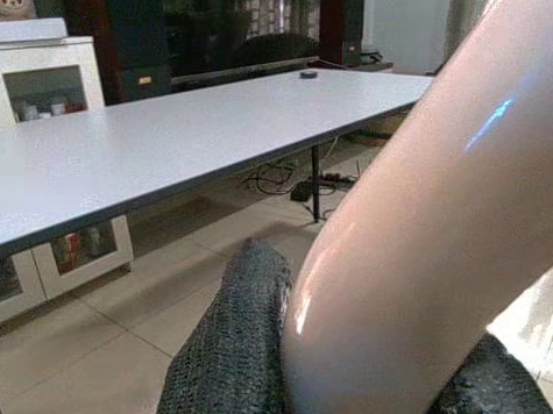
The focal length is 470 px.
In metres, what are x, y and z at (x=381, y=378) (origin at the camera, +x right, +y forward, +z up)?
(0.013, 0.058, -0.022)

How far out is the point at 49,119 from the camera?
1.132m

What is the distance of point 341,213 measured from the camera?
65 mm

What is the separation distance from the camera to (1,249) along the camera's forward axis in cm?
53.8

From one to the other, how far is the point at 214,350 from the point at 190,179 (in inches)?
25.72

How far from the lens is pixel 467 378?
0.060 metres

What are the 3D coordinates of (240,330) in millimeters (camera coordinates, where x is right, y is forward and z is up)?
(-5, 65, -17)

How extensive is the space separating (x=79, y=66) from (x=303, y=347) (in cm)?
146.2

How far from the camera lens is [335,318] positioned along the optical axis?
60 millimetres

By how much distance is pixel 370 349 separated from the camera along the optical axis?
0.190 feet

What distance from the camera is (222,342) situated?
0.206ft

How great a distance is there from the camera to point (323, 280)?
0.203ft

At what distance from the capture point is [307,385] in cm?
6.2

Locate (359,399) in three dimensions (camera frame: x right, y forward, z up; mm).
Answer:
(11, 59, -25)
